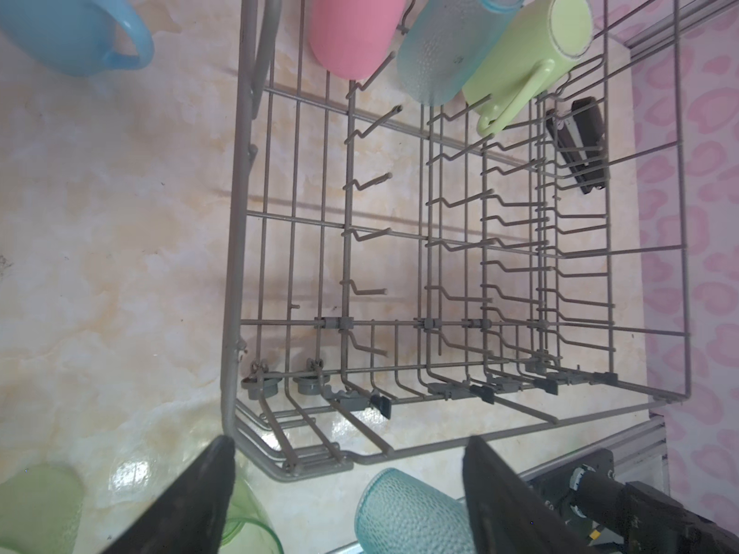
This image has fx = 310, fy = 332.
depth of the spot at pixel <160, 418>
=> Roughly 0.249 m.
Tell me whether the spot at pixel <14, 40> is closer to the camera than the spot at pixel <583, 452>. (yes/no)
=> Yes.
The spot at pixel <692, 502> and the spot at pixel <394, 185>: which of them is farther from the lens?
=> The spot at pixel <692, 502>.
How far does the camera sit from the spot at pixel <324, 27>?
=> Roughly 0.265 m.
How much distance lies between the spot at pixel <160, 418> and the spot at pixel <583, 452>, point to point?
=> Roughly 0.627 m.
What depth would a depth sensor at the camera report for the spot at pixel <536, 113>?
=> Roughly 0.520 m.
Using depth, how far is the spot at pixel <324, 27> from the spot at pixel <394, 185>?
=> Roughly 0.161 m.
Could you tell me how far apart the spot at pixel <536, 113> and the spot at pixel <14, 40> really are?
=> Roughly 0.610 m.
